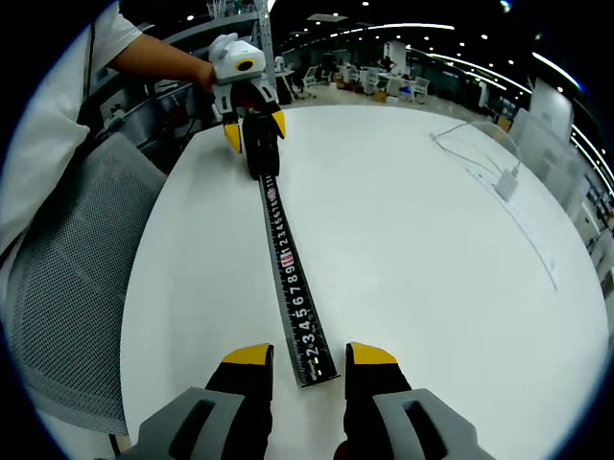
The spot at pixel (x=265, y=177) lies at roughly 25.5 centimetres from the camera.
The spot at pixel (x=171, y=376) lies at roughly 11.4 centimetres from the camera.
The spot at pixel (x=363, y=222) lies at roughly 20.9 centimetres from the camera.
